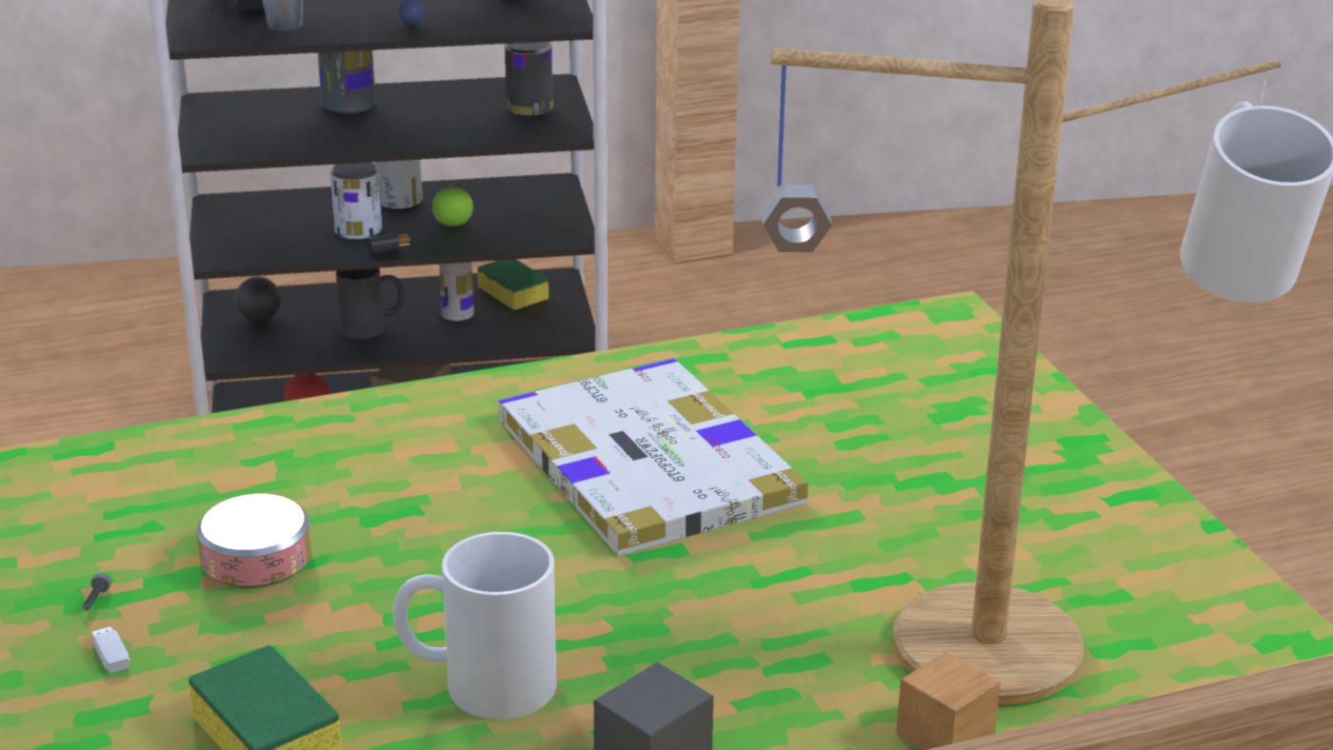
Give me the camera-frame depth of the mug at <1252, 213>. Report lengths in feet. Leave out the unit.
4.2
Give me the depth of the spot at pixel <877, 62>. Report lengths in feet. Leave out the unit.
4.3
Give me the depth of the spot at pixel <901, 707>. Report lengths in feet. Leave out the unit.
4.7
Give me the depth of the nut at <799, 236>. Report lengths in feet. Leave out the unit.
4.4
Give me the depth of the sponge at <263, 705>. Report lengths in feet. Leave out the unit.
4.6
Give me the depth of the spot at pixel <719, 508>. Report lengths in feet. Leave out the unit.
5.4
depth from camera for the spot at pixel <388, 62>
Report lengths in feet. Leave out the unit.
13.0
